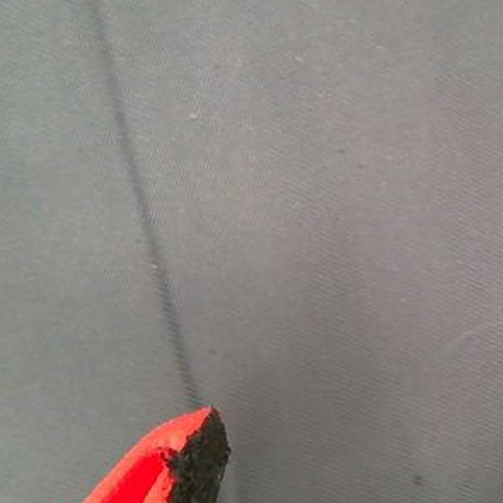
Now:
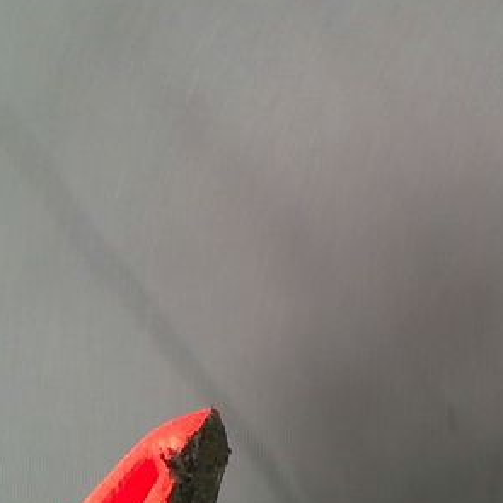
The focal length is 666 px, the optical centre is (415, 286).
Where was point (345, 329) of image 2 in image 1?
[352, 335]
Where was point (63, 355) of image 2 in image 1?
[61, 247]
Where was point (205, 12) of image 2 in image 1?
out of view
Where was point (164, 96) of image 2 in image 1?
[278, 49]
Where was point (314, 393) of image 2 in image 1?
[297, 385]
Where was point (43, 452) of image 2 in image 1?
out of view
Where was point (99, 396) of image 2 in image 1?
[78, 303]
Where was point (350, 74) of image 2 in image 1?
[451, 106]
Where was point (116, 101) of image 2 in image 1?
[232, 33]
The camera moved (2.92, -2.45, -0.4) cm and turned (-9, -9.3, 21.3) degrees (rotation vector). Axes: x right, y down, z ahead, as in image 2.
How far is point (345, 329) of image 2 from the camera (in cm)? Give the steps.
In image 1: (352, 335)
Lens distortion: small
Corrected for the turn = (352, 335) rotated by (9, 9.3, -21.3) degrees = (461, 232)
Parallax in x = 461 - 345 = 116 px
Pixels from centre = 461 - 415 = 46 px
Depth = (focal length * move right - pixels from centre * move ahead) / parallax = (666 * 2.92 - 46 * (-0.4)) / 116 = (1944.72 - (-18.4)) / 116 = 1963.12 / 116 = 16.9 cm
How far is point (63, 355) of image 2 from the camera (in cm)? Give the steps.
In image 1: (61, 247)
Lens distortion: small
Corrected for the turn = (61, 247) rotated by (9, 9.3, -21.3) degrees = (177, 254)
Parallax in x = 177 - 63 = 114 px
Pixels from centre = 177 - 415 = -238 px
Depth = (focal length * move right - pixels from centre * move ahead) / parallax = (666 * 2.92 - (-238) * (-0.4)) / 114 = (1944.72 - 95.2) / 114 = 1849.52 / 114 = 16.2 cm
